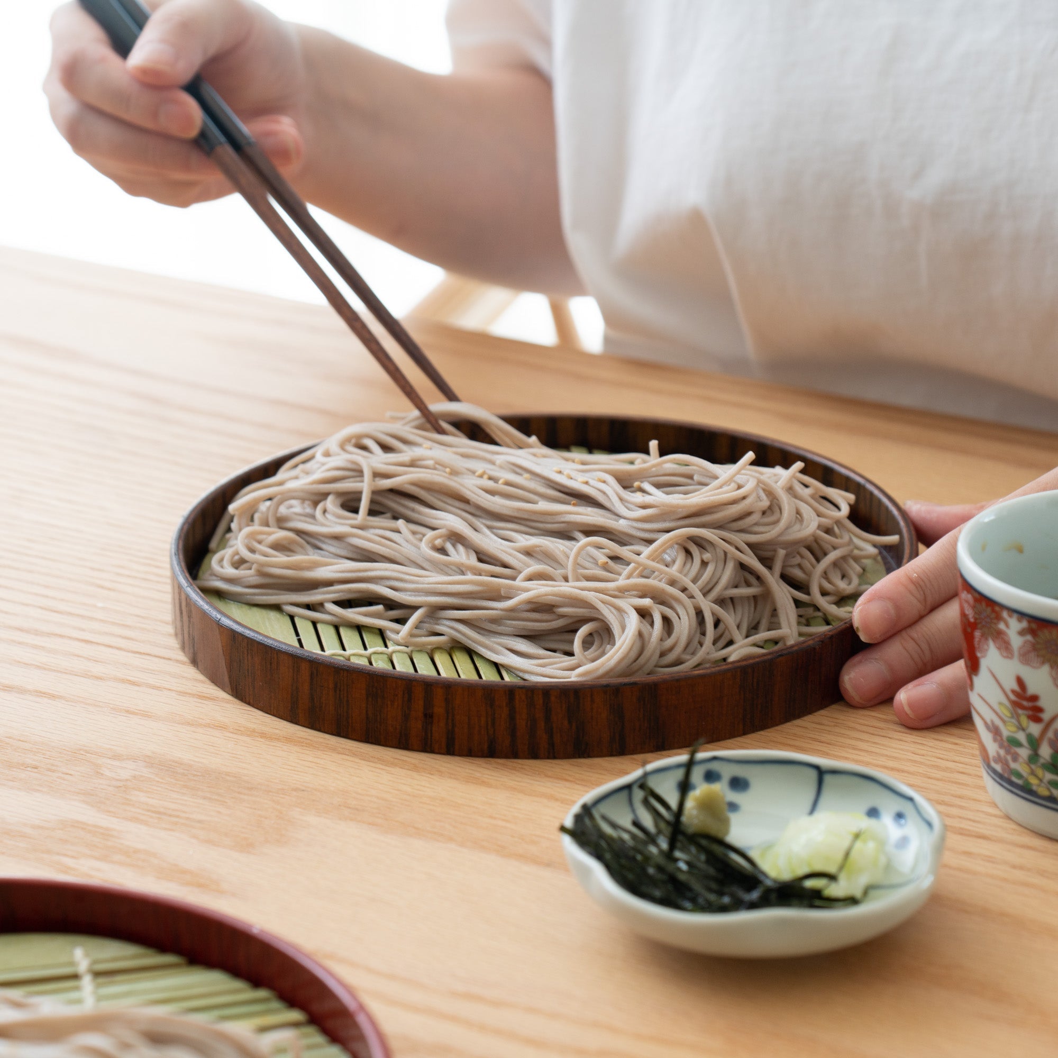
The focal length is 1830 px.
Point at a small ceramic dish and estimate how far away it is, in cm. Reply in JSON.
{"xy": [762, 823], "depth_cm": 50.4}
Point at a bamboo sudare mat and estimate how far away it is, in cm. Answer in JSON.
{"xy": [403, 656], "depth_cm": 60.2}
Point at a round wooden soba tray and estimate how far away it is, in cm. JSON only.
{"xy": [531, 700], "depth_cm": 55.8}
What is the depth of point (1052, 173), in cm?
78.0
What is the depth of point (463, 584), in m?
0.619
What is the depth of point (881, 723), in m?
0.592
